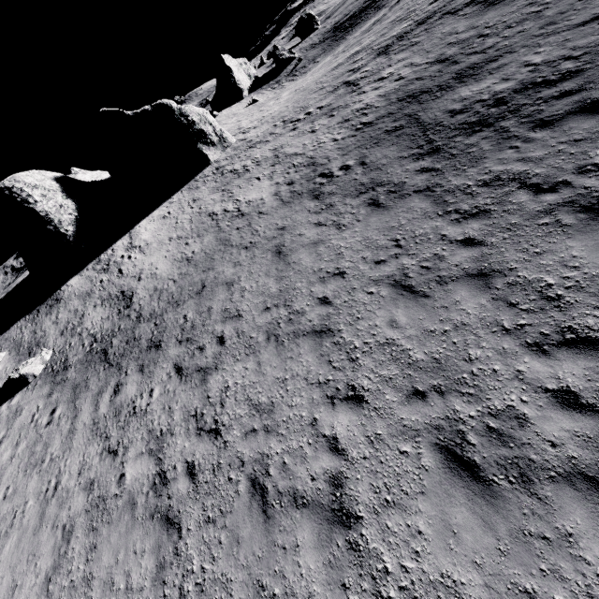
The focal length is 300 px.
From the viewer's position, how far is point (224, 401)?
8734mm

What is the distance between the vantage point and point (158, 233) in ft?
69.4

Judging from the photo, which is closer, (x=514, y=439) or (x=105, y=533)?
(x=514, y=439)

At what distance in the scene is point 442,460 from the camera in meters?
5.08

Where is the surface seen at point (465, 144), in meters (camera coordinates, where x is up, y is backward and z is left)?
(5.12, -9.90, -5.49)

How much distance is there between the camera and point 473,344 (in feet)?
19.5

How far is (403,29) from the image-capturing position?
21.8 metres

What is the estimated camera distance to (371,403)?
637cm

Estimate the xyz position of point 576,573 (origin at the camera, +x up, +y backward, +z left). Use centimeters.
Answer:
(-333, -365, -337)

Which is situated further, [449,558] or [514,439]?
[514,439]

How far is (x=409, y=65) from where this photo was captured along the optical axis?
1672cm

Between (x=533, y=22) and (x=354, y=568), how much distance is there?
18.9 meters

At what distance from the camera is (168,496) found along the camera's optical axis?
25.0 feet

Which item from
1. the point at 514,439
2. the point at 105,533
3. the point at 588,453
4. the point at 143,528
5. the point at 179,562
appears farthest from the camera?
the point at 105,533

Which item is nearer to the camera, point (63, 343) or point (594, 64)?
point (594, 64)

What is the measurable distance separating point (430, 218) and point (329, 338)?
4.60m

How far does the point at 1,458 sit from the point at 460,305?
1795 centimetres

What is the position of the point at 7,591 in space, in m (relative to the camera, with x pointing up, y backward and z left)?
(-7.93, -8.12, 7.90)

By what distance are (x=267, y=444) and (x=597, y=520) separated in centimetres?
566

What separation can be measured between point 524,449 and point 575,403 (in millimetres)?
1046

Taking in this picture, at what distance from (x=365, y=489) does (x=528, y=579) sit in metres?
2.37

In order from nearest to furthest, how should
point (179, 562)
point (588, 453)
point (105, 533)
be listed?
point (588, 453), point (179, 562), point (105, 533)

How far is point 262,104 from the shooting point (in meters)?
45.1
